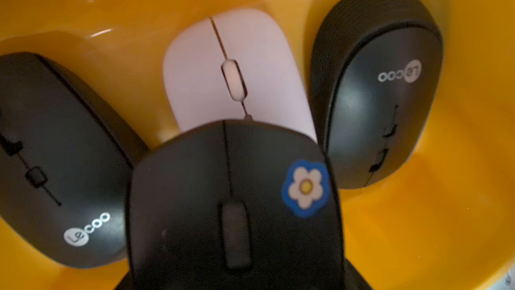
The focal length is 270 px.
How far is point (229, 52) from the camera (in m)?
0.109
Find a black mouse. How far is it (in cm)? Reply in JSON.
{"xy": [376, 57], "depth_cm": 11.3}
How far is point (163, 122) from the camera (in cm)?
13.0
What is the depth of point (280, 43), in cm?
11.2
